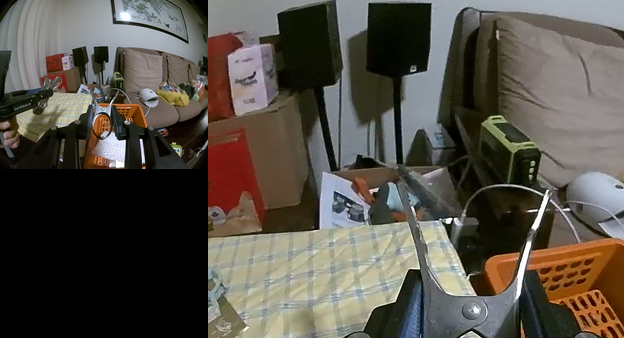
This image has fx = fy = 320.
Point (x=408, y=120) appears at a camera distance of 1196 mm.
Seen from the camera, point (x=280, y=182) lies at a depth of 785 mm.
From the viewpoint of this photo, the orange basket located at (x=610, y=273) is 417 mm away.
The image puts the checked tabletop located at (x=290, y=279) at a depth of 355 mm.
